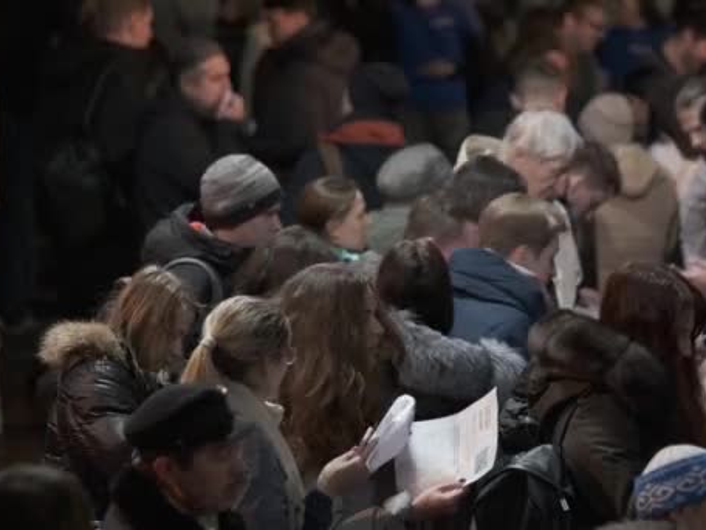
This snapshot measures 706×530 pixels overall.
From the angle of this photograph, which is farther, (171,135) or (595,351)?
(171,135)

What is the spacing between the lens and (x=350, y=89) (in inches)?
947

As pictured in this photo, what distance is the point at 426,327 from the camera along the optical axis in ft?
47.2

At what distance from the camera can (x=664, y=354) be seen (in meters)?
13.8

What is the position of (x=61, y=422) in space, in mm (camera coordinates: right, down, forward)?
(-850, 458, 13200)

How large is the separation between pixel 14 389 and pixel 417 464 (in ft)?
29.8

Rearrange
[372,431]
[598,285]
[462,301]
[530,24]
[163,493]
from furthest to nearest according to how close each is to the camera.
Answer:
1. [530,24]
2. [598,285]
3. [462,301]
4. [372,431]
5. [163,493]

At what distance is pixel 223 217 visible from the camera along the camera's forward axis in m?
16.7

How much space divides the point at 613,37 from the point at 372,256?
38.3ft

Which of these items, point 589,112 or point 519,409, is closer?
point 519,409

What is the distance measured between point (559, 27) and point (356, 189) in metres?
8.80

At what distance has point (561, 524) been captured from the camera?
12979 mm

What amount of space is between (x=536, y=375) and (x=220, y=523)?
2.42 meters

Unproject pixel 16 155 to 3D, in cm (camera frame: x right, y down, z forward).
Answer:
(-169, -55, 2278)

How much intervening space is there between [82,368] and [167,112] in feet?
29.2

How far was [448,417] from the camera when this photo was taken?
1356cm

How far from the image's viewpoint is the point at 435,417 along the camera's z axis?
1416cm

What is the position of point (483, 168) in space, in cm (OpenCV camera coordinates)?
(52, -38, 1787)

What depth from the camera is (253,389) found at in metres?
12.6

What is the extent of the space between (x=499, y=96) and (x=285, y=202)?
5047 millimetres

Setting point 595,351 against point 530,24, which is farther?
point 530,24

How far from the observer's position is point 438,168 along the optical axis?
19637 millimetres

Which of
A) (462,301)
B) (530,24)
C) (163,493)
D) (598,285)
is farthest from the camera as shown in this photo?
(530,24)
